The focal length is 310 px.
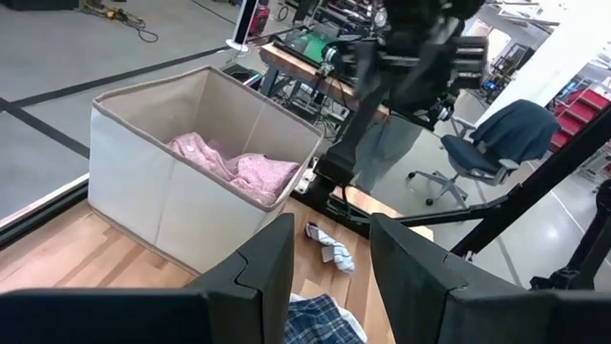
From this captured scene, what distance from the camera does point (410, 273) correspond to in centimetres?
7.5

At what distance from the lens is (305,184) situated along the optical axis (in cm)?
79.4

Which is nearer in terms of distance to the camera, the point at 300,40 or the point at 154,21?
the point at 300,40

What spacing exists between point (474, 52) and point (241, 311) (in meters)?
0.369

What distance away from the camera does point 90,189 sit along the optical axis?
50.3 cm

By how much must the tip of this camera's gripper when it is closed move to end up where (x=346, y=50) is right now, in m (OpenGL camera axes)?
(0.042, 0.188, -0.310)

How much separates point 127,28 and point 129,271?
11.993 feet

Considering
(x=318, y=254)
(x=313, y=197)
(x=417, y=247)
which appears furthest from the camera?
(x=313, y=197)

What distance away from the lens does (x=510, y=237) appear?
3105 millimetres

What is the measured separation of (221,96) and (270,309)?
2.241 feet

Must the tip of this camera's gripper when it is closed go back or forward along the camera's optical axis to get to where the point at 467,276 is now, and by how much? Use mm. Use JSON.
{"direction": "back", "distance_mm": 46}

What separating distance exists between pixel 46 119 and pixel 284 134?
1.905 metres

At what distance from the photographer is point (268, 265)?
6.8cm

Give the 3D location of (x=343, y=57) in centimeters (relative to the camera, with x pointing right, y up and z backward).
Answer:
(4.9, 16.3, -43.0)

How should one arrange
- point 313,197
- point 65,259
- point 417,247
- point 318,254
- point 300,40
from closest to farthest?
point 417,247, point 65,259, point 318,254, point 313,197, point 300,40

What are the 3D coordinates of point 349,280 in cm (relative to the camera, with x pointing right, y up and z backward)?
(8.8, -22.1, -64.5)

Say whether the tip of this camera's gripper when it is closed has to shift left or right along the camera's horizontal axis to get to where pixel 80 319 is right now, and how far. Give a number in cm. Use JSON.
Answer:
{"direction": "left", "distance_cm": 3.5}

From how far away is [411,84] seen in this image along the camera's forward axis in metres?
0.336

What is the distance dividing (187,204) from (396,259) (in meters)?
0.422

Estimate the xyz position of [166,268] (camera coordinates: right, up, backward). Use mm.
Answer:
(-230, -153, -500)

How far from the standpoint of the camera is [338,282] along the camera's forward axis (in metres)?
0.629

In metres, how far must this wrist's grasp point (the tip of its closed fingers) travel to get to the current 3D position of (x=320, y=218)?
0.659

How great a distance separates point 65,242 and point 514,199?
31.92 inches

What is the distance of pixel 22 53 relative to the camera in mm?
2213

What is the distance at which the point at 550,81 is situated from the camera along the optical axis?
361.0cm

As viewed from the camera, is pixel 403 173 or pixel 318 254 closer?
pixel 318 254

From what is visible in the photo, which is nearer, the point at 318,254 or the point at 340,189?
the point at 318,254
